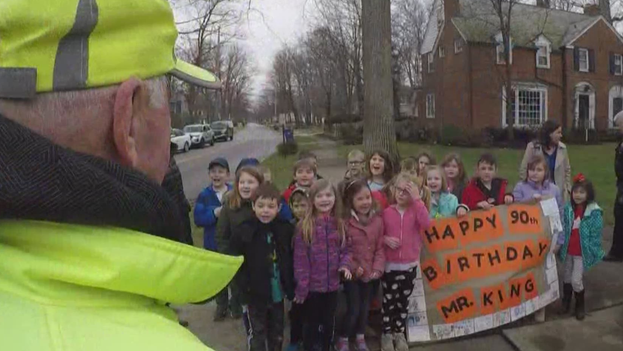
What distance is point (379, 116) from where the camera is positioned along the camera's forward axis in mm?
12793

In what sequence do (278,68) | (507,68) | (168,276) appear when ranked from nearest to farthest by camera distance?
(168,276), (507,68), (278,68)

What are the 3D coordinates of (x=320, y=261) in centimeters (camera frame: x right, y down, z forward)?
(7, 71, 425)

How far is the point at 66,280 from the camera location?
823mm

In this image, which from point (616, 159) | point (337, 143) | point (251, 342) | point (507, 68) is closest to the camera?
point (251, 342)

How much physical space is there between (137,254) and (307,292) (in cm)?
345

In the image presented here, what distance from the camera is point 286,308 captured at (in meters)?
5.71

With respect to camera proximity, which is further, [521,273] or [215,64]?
[215,64]

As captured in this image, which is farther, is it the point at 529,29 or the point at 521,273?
the point at 529,29

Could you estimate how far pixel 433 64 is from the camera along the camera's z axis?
38.2 meters

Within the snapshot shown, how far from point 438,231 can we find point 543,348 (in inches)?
52.9

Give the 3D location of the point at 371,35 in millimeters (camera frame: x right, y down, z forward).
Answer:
(1402, -3291, 12173)

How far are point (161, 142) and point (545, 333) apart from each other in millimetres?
4653

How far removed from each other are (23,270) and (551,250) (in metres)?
5.41

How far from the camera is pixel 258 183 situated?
4.55 meters

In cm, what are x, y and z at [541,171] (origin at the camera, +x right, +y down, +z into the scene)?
(249, -4, 564)

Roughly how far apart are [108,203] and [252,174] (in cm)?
372

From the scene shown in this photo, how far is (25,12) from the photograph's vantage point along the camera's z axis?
0.91m

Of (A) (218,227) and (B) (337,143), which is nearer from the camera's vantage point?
(A) (218,227)

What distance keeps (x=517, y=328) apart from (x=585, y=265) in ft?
3.64

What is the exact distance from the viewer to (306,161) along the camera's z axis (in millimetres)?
5688

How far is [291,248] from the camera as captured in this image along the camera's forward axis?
4359 mm

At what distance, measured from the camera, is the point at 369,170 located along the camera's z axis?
19.5ft
